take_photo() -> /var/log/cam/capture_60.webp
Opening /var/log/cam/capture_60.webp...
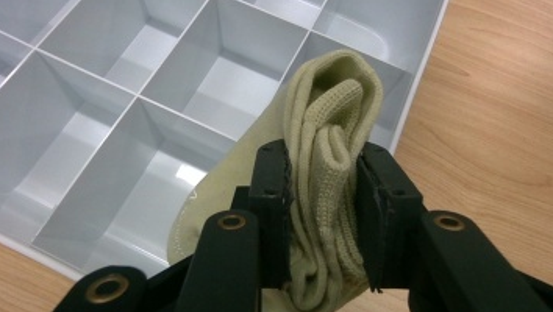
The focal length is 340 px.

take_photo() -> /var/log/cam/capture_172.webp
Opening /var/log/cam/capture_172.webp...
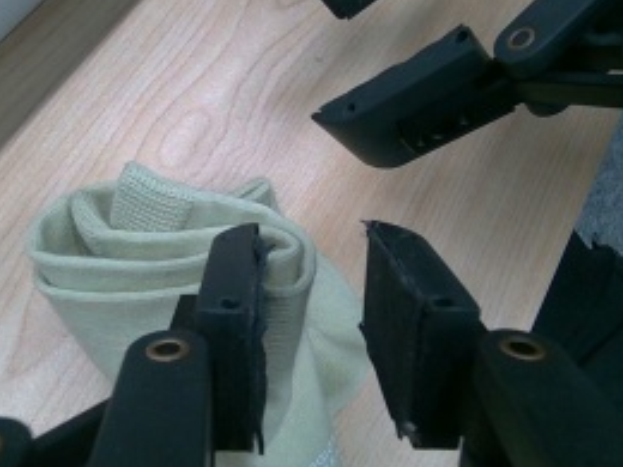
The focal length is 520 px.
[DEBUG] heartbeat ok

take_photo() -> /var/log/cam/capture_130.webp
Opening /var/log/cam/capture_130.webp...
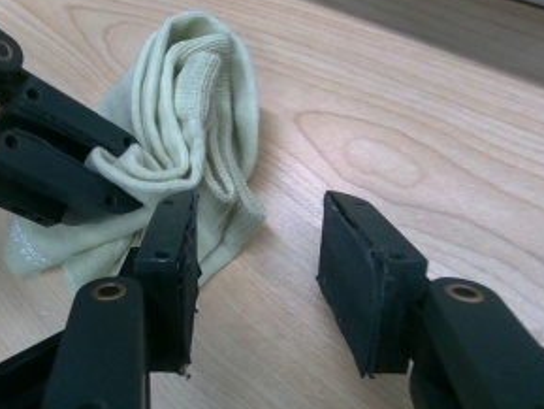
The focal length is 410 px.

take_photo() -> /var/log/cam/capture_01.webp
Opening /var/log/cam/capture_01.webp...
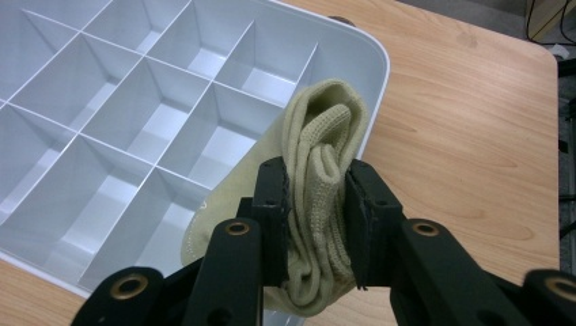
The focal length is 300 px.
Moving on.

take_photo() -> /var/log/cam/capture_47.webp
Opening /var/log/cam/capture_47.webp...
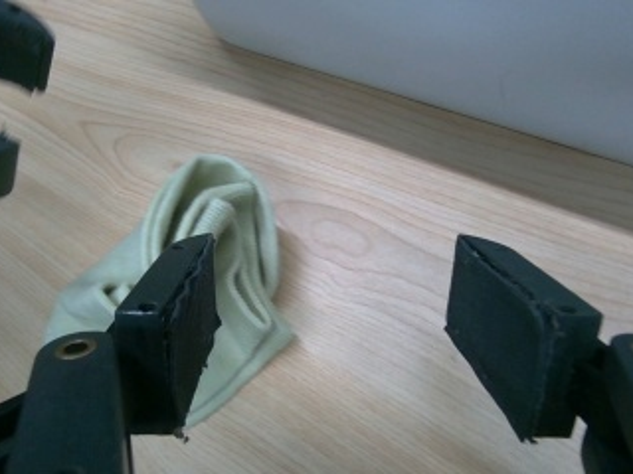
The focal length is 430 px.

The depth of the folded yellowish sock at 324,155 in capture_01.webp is 9.2 cm.
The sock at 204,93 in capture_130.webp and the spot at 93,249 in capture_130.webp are 6.0 cm apart.
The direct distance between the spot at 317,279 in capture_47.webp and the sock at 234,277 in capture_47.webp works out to 3.3 cm.
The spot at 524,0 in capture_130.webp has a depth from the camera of 13.9 cm.
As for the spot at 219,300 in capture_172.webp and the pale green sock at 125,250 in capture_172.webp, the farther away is the pale green sock at 125,250 in capture_172.webp.
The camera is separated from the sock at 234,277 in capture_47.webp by 14.7 cm.
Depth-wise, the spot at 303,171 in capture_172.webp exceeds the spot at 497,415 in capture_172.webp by 11.2 cm.
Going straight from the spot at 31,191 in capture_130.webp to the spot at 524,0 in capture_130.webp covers 15.9 cm.
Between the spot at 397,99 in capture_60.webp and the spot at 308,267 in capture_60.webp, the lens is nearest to the spot at 308,267 in capture_60.webp.
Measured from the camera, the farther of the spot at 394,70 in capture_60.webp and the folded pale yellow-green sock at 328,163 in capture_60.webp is the spot at 394,70 in capture_60.webp.
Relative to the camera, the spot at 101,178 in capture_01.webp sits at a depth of 24.0 cm.
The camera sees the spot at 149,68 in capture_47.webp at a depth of 23.3 cm.
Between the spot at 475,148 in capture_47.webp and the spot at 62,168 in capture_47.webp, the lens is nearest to the spot at 475,148 in capture_47.webp.
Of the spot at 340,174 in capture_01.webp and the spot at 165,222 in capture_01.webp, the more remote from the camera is the spot at 165,222 in capture_01.webp.
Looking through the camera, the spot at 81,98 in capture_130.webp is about 16.1 cm away.
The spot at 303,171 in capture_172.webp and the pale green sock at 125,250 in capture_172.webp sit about 8.3 cm from each other.
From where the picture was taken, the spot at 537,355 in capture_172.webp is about 7.0 cm away.
